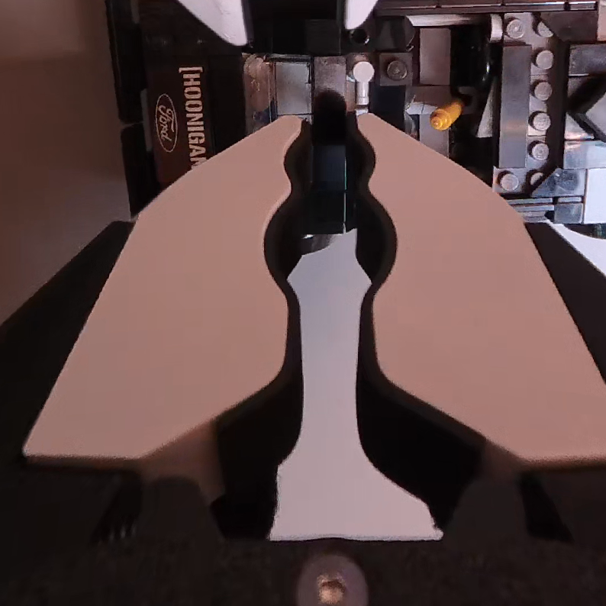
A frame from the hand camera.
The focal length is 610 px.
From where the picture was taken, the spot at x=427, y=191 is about 100 mm away.
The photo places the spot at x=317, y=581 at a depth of 58 mm.
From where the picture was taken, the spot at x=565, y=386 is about 73 mm away.
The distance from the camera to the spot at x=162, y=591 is 57 mm.
